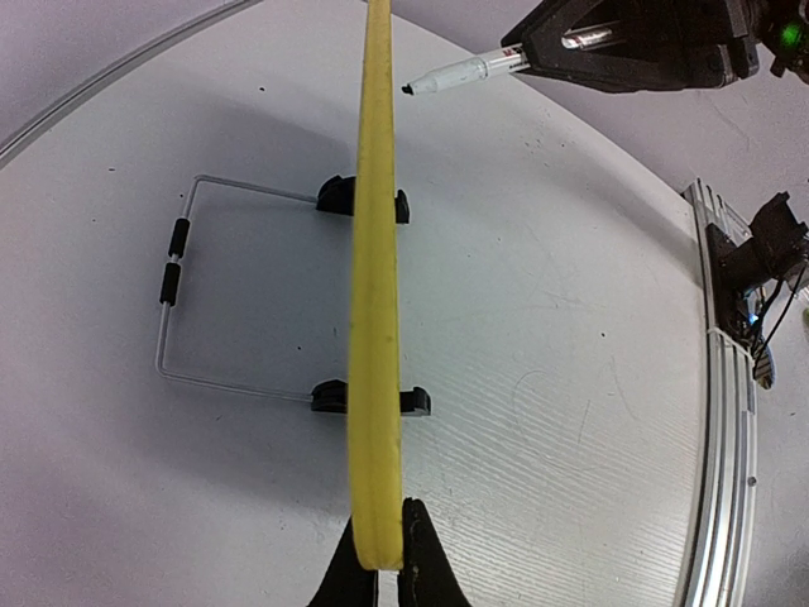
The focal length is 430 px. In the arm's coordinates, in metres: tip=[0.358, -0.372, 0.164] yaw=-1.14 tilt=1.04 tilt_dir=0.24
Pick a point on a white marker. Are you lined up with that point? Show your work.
White marker: at (507, 60)
Spot straight below the gripper: (313, 525)
Error right in the picture ≈ 0.031 m
Error up in the picture ≈ 0.143 m
Picture right, in the arm's axes = (cos(yaw), sin(yaw)) = (cos(-1.14), sin(-1.14)) = (0.418, -0.909)
Picture up, in the arm's axes = (-sin(yaw), cos(yaw)) = (0.909, 0.418)
Move = error right * picture right + error up * picture up = 0.031 * (0.418, -0.909) + 0.143 * (0.909, 0.418) = (0.143, 0.032) m
New position = tip + move = (0.358, -0.372) + (0.143, 0.032) = (0.501, -0.340) m
Length of the move = sqrt(0.143^2 + 0.032^2) = 0.147 m
Lined up (within 0.02 m)? 0.147 >= 0.02, so no
